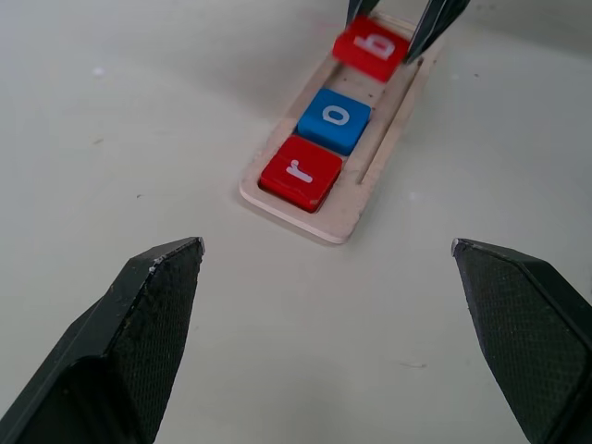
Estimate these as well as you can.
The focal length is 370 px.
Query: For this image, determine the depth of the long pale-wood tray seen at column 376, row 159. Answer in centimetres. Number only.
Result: 19.0
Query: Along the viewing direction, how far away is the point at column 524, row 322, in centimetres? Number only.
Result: 7.2
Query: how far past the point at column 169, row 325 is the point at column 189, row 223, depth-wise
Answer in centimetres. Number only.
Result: 9.2
